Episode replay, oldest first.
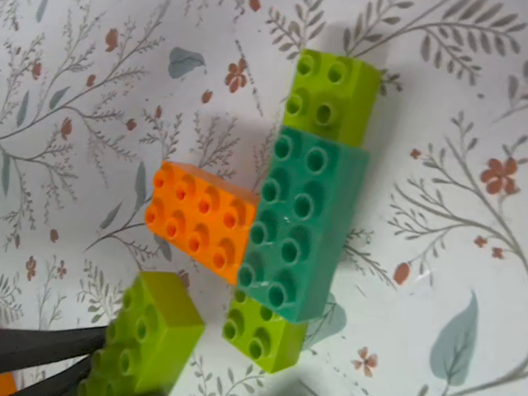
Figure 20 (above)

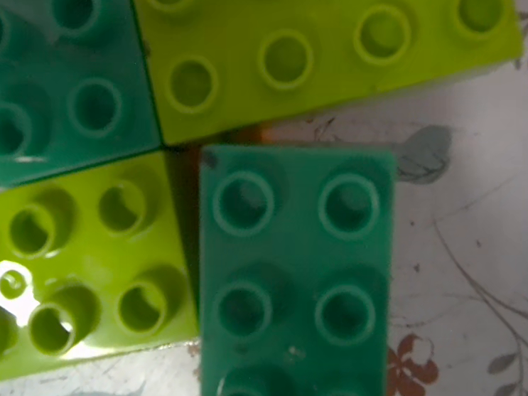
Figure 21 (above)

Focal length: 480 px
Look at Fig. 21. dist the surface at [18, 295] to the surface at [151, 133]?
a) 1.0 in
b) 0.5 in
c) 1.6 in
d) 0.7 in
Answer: c
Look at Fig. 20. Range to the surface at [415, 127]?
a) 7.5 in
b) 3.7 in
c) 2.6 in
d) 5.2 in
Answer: a
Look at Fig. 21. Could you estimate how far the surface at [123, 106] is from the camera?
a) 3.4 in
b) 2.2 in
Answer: a
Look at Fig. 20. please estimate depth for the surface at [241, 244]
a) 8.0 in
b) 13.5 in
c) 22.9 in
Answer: a
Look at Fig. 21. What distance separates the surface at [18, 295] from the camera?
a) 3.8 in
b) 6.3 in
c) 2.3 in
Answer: a
